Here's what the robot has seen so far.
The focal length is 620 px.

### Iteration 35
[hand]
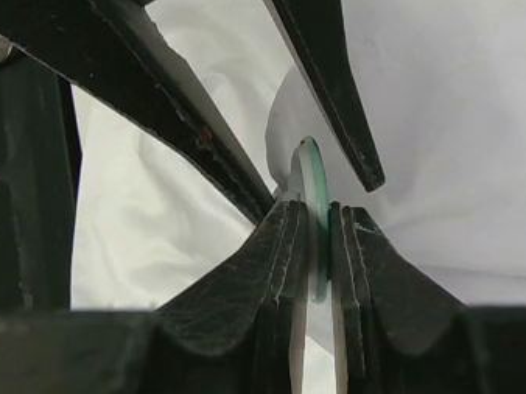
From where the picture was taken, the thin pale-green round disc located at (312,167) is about 150 millimetres away.

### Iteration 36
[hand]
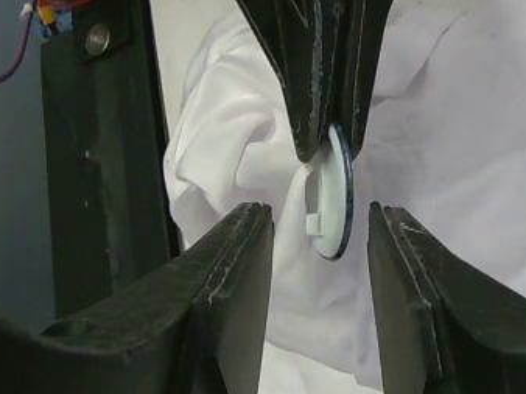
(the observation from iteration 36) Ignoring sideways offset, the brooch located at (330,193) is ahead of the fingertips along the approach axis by 14 millimetres.
